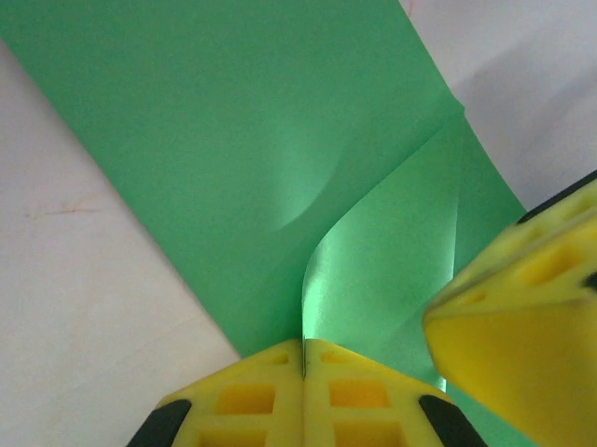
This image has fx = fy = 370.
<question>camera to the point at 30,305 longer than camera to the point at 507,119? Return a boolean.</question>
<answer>False</answer>
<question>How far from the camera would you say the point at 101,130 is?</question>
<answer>8.3cm.</answer>
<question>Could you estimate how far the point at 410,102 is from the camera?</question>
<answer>11.2cm.</answer>
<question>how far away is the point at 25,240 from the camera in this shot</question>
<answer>7.7cm.</answer>
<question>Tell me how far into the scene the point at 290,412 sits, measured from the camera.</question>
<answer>6.1cm.</answer>
